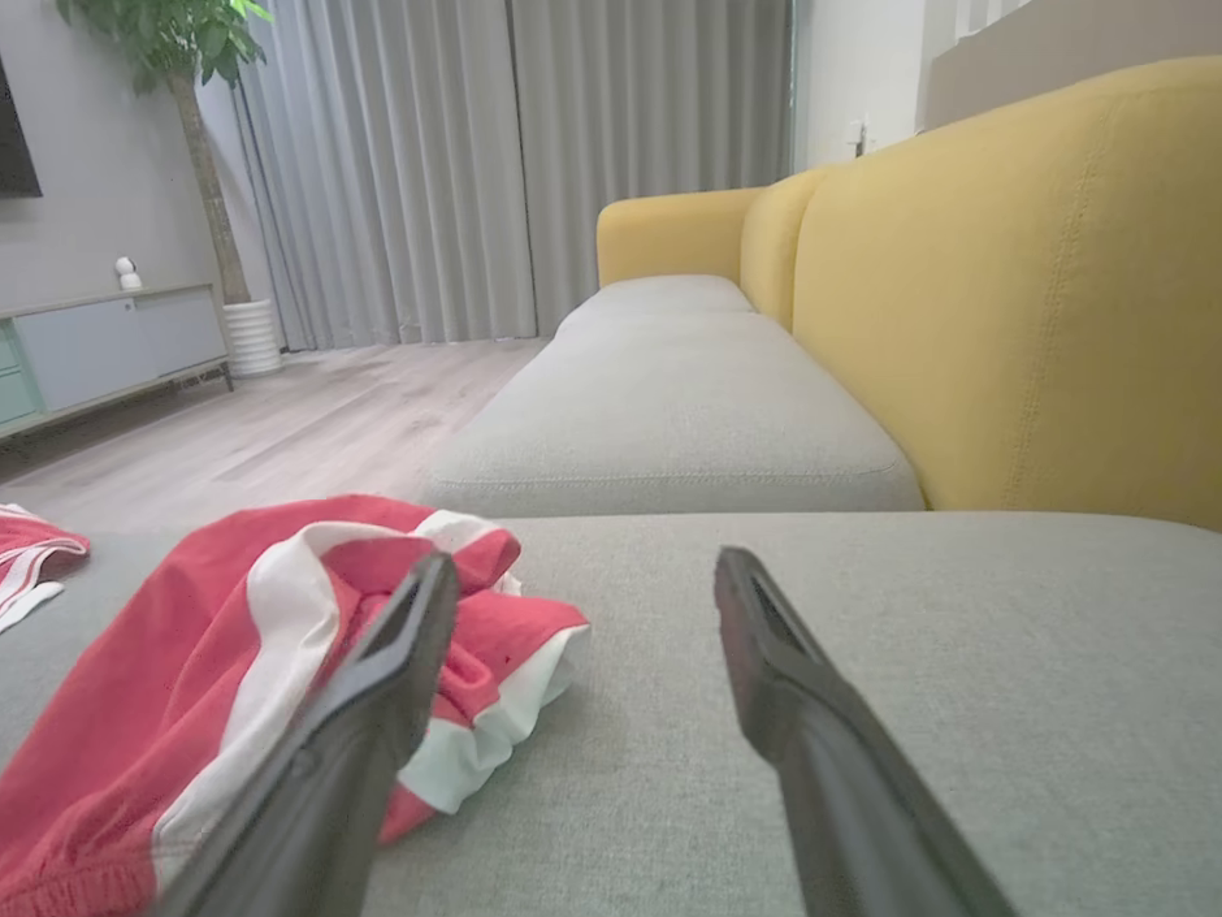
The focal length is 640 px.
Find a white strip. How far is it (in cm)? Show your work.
Location: (463, 752)
Endpoints: (416, 795), (576, 627)
Size in the image = sqrt((576 - 416)^2 + (795 - 627)^2) = 232 px
Actual size: about 8.6 cm
Distance = focal length * actual size / size in the image = 640 * 8.6 / 232 = 23.7 cm
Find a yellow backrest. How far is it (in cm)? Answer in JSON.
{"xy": [1104, 268], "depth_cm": 48.6}
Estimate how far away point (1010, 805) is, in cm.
22.6
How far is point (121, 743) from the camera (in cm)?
22.7
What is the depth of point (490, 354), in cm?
342.9
